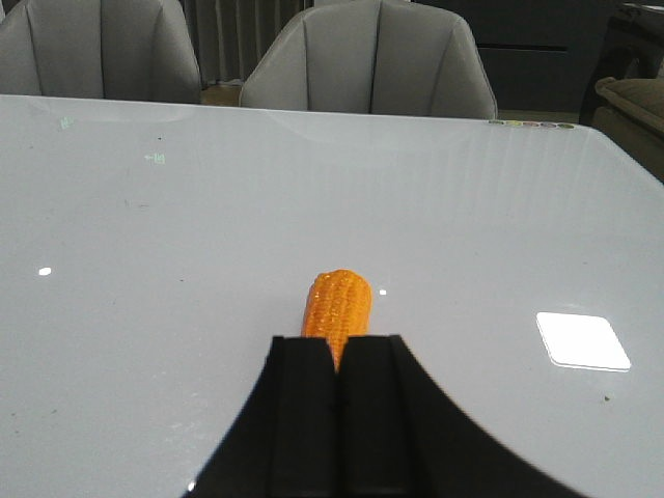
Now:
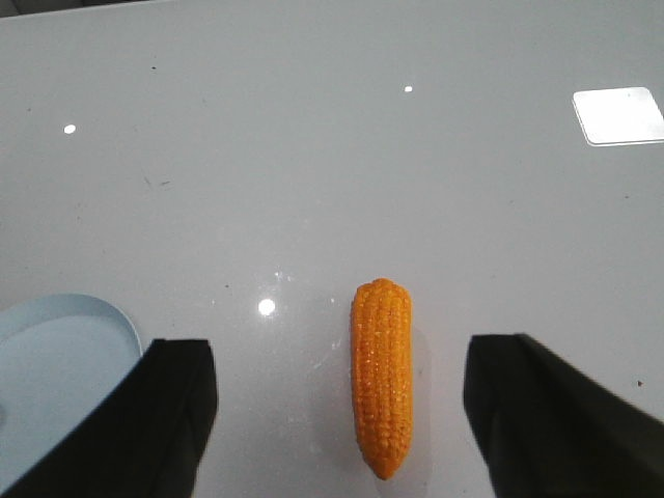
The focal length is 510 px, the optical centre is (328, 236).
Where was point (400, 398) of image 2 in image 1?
hidden
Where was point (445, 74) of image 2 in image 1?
[421, 171]
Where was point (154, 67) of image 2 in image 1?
[160, 138]
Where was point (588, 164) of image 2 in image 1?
[548, 238]
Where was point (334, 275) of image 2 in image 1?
[296, 285]
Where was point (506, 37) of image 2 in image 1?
[476, 158]
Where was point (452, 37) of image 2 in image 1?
[429, 153]
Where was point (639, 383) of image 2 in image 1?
[607, 400]
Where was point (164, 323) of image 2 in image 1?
[106, 301]
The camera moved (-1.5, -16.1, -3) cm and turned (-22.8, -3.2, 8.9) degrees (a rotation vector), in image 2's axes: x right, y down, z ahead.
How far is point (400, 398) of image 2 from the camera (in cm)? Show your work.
In image 1: hidden, so can't triangulate
Estimated depth ~ 33.5 cm
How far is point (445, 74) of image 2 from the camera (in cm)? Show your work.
In image 1: (421, 171)
Lens distortion: small
Without the rotation = (421, 171) rotated by (22.8, 3.2, -8.9) degrees = (437, -80)
Parallax in y = -80 - 74 = -154 px
Pixels from centre = -80 - 236 = -316 px
Depth = (focal length * move down - pixels from centre * move ahead) / parallax = (510 * (-16.1) - (-316) * (-3)) / (-154) = (-8211 - 948) / (-154) = -9159 / (-154) = 59.5 cm
